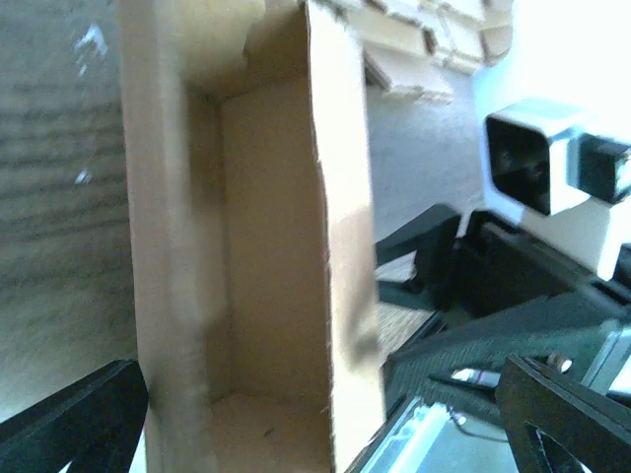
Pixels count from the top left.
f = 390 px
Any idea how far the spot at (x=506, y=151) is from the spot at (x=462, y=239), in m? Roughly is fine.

My estimate is 0.07 m.

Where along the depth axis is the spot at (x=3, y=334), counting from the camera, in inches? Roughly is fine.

It's about 6 in away.

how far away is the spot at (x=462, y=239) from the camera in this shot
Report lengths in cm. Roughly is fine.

I'd say 22 cm.

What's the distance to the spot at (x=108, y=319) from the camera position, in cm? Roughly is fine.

The spot at (x=108, y=319) sits about 17 cm away.

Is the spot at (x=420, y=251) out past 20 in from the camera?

No.

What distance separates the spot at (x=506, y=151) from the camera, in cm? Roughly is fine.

Close to 17 cm.

